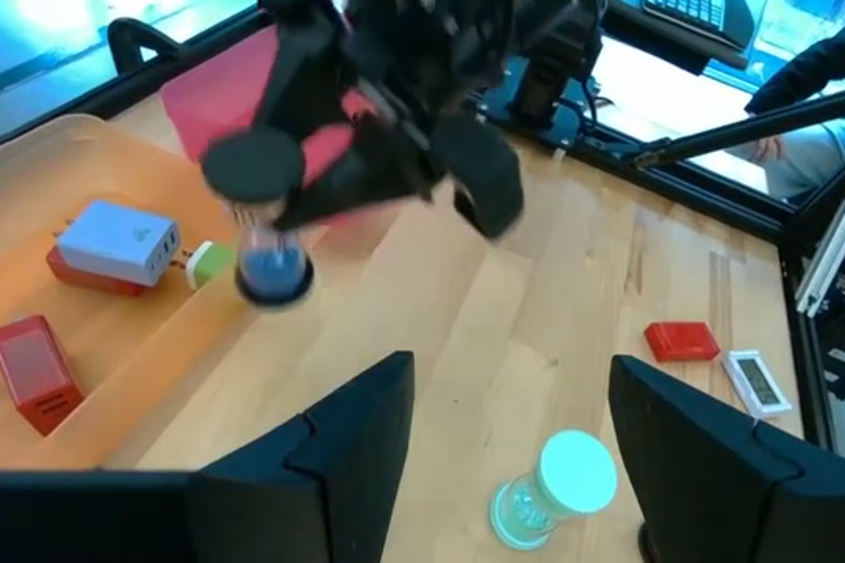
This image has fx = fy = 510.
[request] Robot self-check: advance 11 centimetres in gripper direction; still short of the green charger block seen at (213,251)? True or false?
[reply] True
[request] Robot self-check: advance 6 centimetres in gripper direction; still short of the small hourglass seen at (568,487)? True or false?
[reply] True
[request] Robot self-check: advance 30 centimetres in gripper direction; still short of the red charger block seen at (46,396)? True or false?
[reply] False
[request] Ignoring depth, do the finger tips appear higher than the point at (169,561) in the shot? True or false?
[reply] True.
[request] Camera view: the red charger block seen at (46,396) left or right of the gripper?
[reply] For the red charger block seen at (46,396), it's left.
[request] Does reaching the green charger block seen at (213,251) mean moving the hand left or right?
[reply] Should be left.
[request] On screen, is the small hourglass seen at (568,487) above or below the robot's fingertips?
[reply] In the photo, the small hourglass seen at (568,487) is below the robot's fingertips.
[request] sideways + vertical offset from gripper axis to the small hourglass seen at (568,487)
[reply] In the gripper frame, pointing the fingers straight at the small hourglass seen at (568,487) calls for a shift of 45 millimetres to the right and 133 millimetres down.
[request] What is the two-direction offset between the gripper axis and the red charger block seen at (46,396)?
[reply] To line the gripper up with the red charger block seen at (46,396) in its own frame, it should move 242 millimetres to the left and 97 millimetres down.
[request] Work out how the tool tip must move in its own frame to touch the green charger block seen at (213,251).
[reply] The fingertips will meet the green charger block seen at (213,251) after a gripper-frame move of 198 millimetres to the left, 48 millimetres down and 267 millimetres forward.
